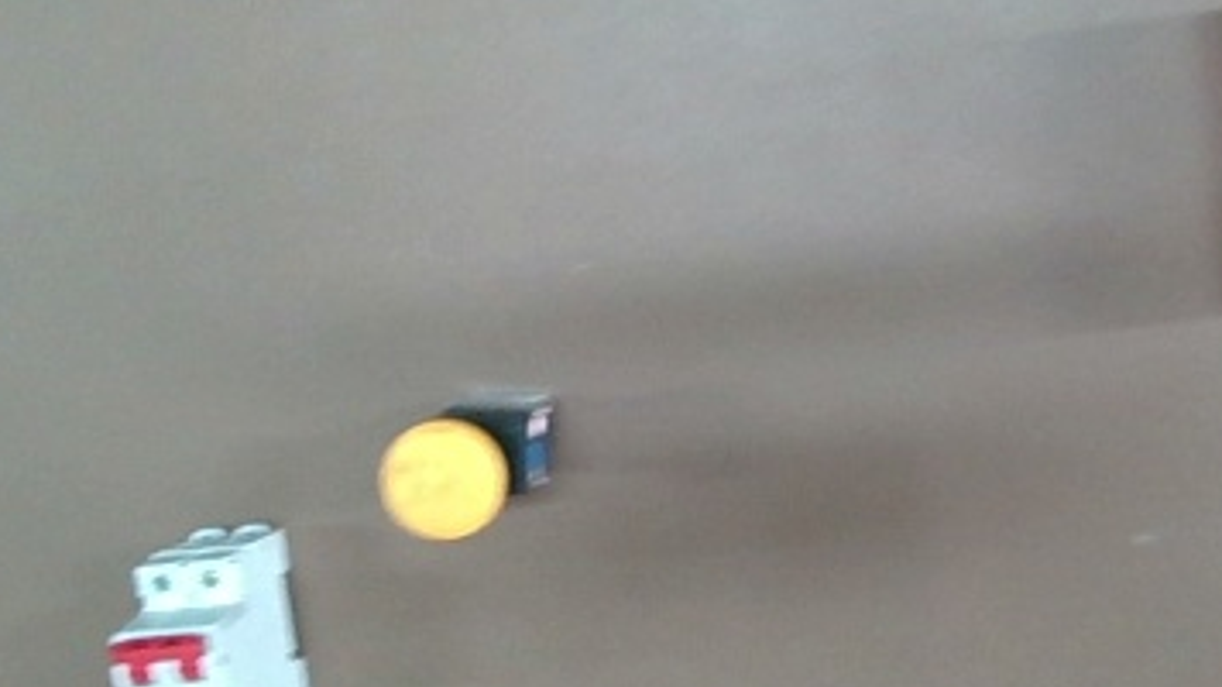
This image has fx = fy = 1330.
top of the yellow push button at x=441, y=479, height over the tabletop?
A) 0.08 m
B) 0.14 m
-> A)
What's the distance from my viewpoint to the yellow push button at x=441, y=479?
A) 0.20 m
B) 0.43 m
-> B)
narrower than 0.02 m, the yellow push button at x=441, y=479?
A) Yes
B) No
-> B)
